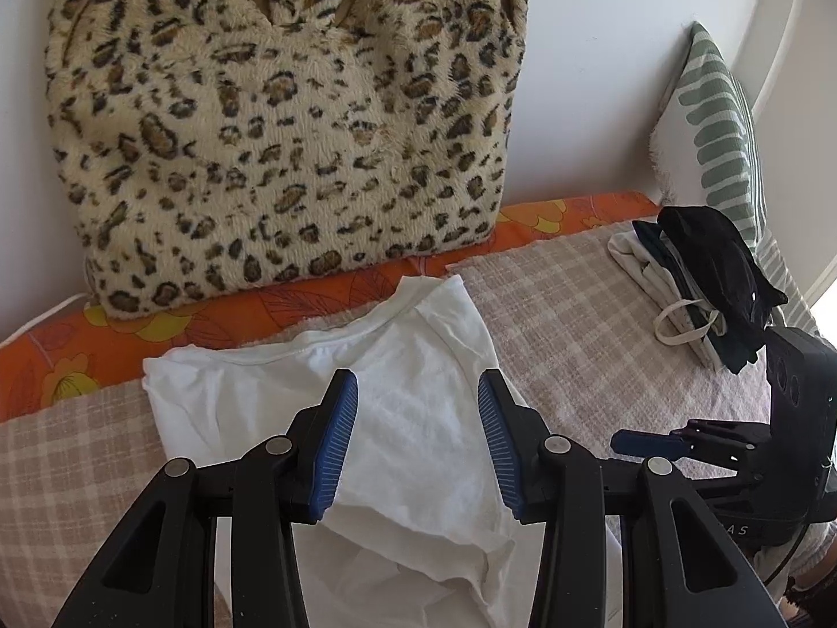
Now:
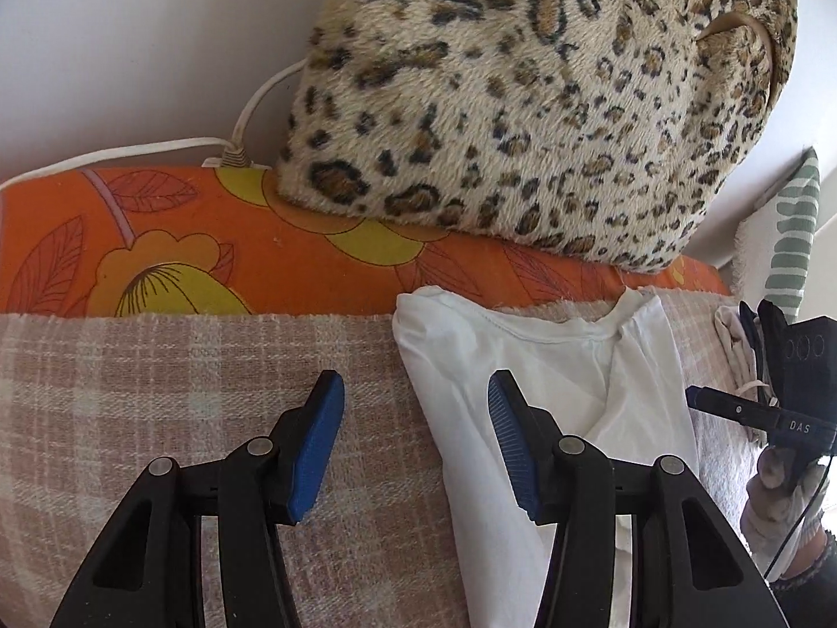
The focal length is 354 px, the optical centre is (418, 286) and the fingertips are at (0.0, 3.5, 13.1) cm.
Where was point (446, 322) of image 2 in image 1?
[163, 370]
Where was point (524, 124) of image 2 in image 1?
[200, 211]
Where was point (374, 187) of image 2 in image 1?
[140, 296]
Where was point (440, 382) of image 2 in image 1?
[170, 408]
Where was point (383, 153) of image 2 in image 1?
[132, 277]
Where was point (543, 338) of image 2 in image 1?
[263, 359]
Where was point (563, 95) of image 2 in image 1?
[210, 176]
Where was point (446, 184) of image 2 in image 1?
[174, 277]
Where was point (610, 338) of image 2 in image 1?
[369, 334]
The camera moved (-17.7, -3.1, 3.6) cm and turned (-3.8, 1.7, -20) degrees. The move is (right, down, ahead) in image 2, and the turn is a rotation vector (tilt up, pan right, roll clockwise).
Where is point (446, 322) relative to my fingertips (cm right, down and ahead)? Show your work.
Match in image 1: (163, 370)
Lens distortion: too large to triangulate
Depth ≈ 13.0 cm
Right of the camera = (x − centre x) × depth / focal length = (446 − 418) × 13.0 / 354 = 1.0 cm
Down from the camera = (y − centre y) × depth / focal length = (322 − 286) × 13.0 / 354 = 1.3 cm
Offset = (right, down, depth) − fingertips = (1.0, 1.3, 13.0) − (0.0, 3.5, 13.1) = (1.0, -2.2, -0.1) cm
Would the fingertips close on that exact spot? no
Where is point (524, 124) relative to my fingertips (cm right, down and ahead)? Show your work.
Match in image 1: (200, 211)
Lens distortion: too large to triangulate
Depth ≈ 15.5 cm
Right of the camera ≈ 5.2 cm
Down from the camera ≈ -8.0 cm
Offset = (right, down, depth) − fingertips = (5.2, -8.0, 15.5) − (0.0, 3.5, 13.1) = (5.2, -11.5, 2.4) cm
Would the fingertips close on that exact spot? no
